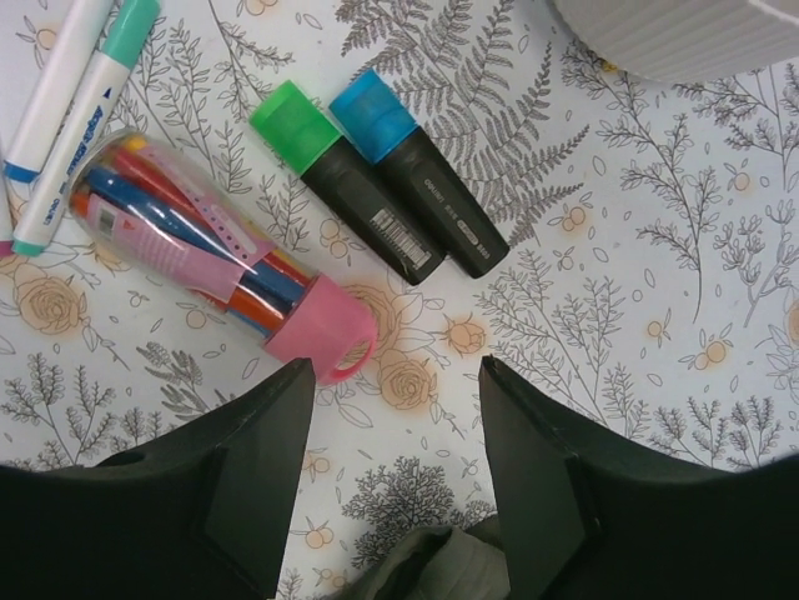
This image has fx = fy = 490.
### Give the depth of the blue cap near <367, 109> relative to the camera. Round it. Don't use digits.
eight inches

